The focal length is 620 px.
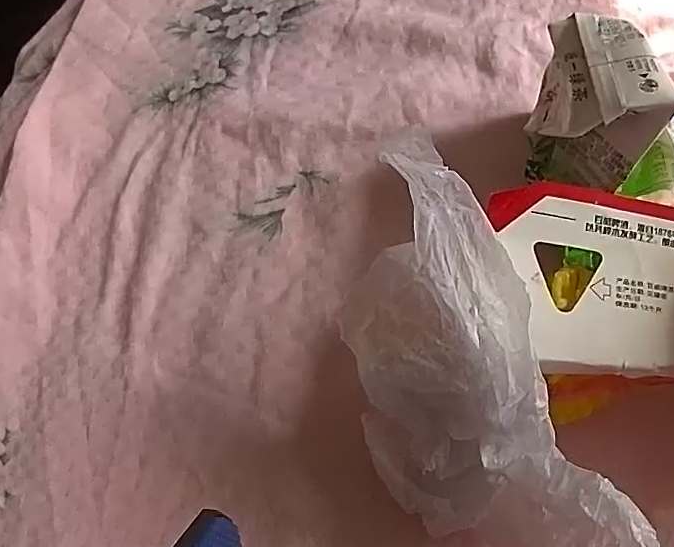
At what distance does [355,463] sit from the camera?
212mm

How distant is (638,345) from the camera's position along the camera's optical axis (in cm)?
15.8

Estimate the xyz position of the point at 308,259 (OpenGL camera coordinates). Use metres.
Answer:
(-0.012, 0.006, -0.253)

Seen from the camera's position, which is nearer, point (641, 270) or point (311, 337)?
point (641, 270)

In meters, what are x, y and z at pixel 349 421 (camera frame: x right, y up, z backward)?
(0.004, -0.053, -0.219)

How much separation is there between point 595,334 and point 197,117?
22.5cm

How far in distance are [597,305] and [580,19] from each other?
4.14 inches

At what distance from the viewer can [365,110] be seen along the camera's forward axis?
275 mm

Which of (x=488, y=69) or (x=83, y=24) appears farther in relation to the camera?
(x=83, y=24)

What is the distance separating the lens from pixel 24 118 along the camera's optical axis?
32.0 cm

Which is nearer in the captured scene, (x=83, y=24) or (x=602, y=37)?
(x=602, y=37)

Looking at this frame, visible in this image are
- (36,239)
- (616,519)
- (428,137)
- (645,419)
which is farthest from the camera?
(36,239)

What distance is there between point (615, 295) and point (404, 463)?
82mm

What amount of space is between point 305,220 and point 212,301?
0.169 feet

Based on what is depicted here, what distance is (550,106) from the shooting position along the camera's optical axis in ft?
0.653

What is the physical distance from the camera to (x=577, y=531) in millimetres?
137

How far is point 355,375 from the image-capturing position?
22.5cm

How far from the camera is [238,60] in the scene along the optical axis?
315 millimetres

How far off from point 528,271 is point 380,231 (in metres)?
0.085

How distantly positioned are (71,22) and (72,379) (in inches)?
9.66

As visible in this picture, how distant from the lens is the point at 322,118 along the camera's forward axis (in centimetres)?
27.9

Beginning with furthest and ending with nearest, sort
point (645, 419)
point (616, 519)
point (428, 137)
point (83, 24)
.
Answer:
point (83, 24) → point (428, 137) → point (645, 419) → point (616, 519)

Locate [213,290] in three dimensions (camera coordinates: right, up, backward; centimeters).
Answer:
(-5.3, -0.6, -25.9)
